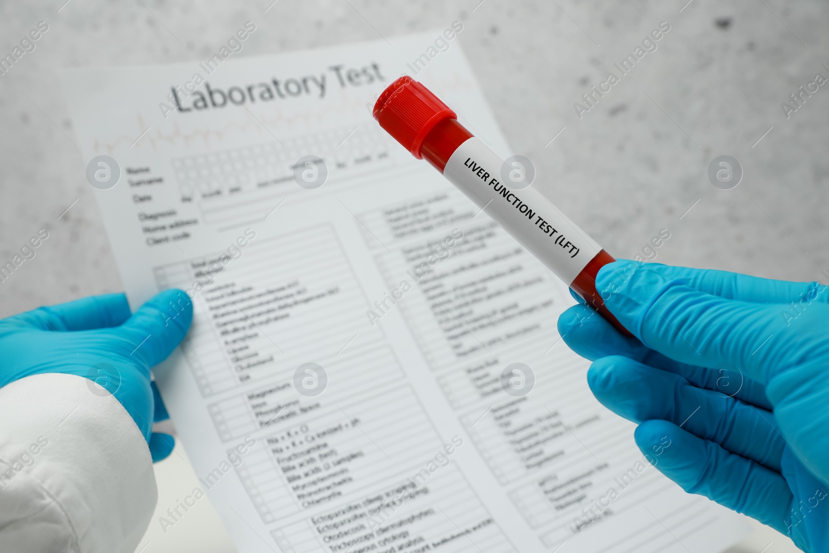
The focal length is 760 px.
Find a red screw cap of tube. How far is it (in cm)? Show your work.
Pixel: (410, 113)
Edges: (383, 90), (431, 129)
Apparent size = √((431 - 383)² + (129 - 90)²) = 62 px
Actual size ≈ 1.9 cm
Distance = focal length · actual size / apparent size = 760 · 1.9 / 62 = 23.3 cm
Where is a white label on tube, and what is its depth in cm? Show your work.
Pixel: (522, 211)
Edges: (452, 154), (584, 265)
Apparent size = √((584 - 452)² + (265 - 154)²) = 172 px
Actual size ≈ 5.2 cm
Distance = focal length · actual size / apparent size = 760 · 5.2 / 172 = 23.0 cm
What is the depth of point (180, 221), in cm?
28.7
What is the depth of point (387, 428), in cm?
27.8
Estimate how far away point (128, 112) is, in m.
0.29
